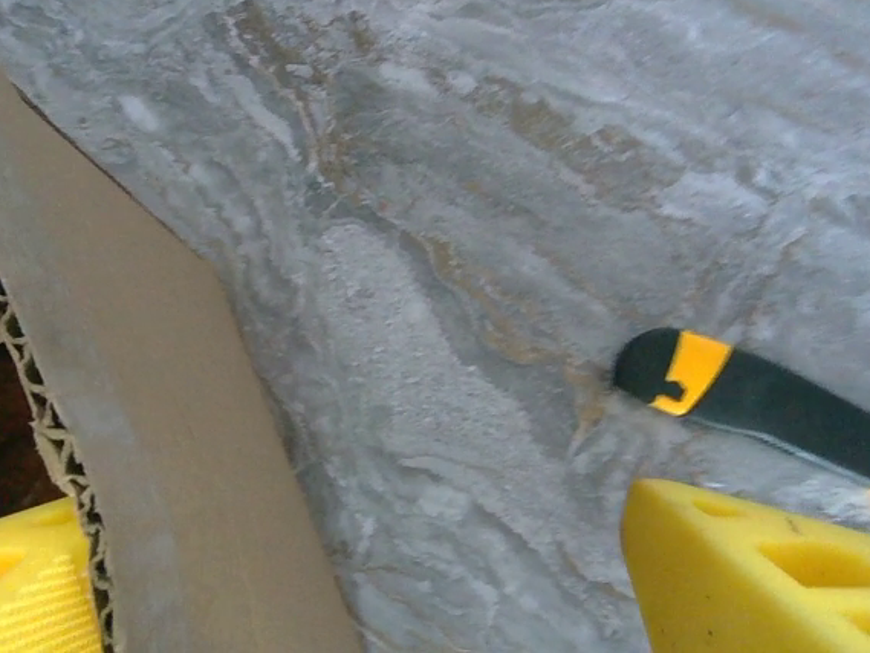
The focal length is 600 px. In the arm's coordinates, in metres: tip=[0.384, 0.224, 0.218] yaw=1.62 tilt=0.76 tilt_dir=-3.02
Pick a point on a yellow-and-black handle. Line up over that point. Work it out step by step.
Yellow-and-black handle: pixel (685, 373)
Going straight down, the gripper lands at: (421, 489)
Gap right in the picture ≈ 0.122 m
Gap up in the picture ≈ 0.047 m
Picture right, in the arm's axes = (cos(yaw), sin(yaw)) = (cos(1.62), sin(1.62)) = (-0.049, 0.999)
Picture up, in the arm's axes = (-sin(yaw), cos(yaw)) = (-0.999, -0.049)
Move = gap right × picture right + gap up × picture up = 0.122 × (-0.049, 0.999) + 0.047 × (-0.999, -0.049) = (-0.053, 0.120) m
New position = tip + move = (0.384, 0.224) + (-0.053, 0.120) = (0.331, 0.344) m
Distance to move = √((-0.053)² + 0.120²) = 0.131 m
Lined up before the move (within 0.02 m)? 0.131 ≥ 0.02, so no
